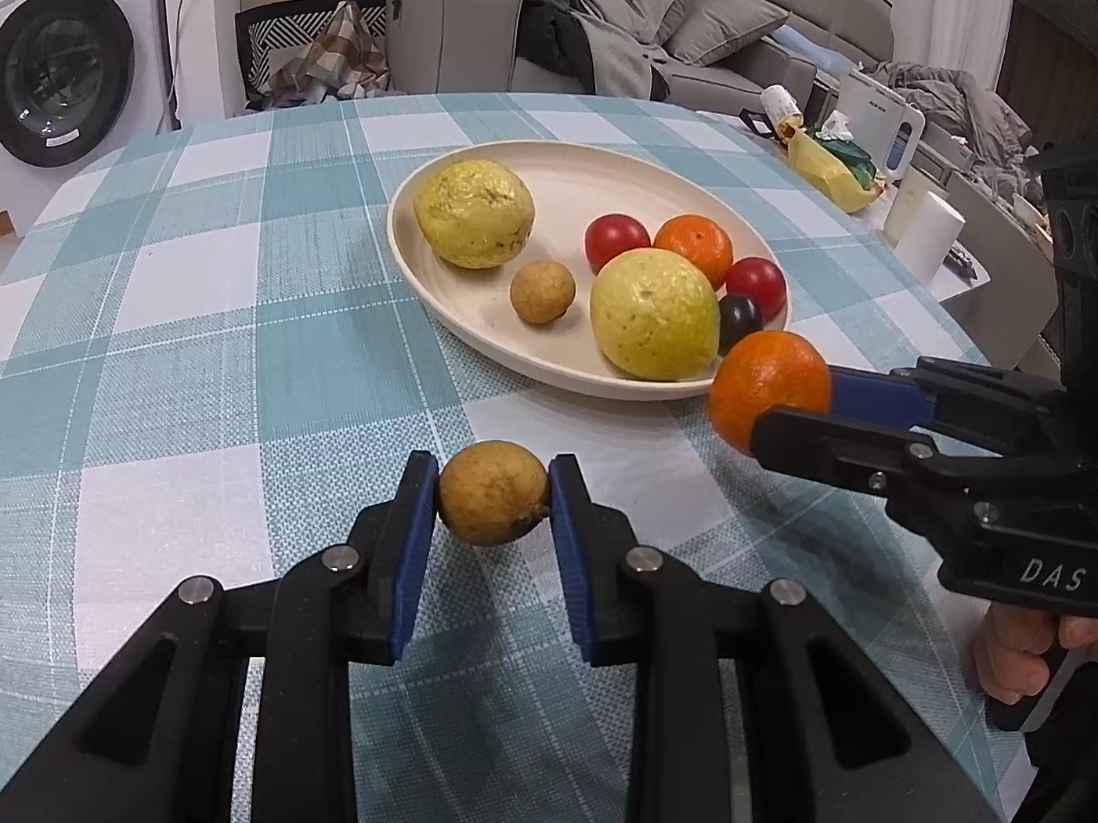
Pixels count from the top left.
Question: How far away from the viewer does the small tan-brown round fruit @ <494, 493> sit? Report lengths in cm. Digits only.
Answer: 10.7

Question: For my lab report, what is the width of the large bumpy yellow guava @ <474, 213>? Report lengths in cm. Digits only.
Answer: 4.8

Question: How wide is the small tan round fruit @ <543, 291> from the gripper's point of view? Report lengths in cm. Digits only.
Answer: 2.7

Question: Range to the small tan round fruit @ <543, 291>? Report lengths in cm. Digits only.
Answer: 18.5

Question: please estimate depth for the cream oval plate @ <584, 164>
Report lengths in cm. Digits only.
Answer: 28.7

Question: Range to the round table @ <138, 352>? Report lengths in cm. Digits only.
Answer: 16.9

Question: Which is more close to camera, the large bumpy yellow guava @ <474, 213> or the grey sofa @ <709, 87>?
Answer: large bumpy yellow guava

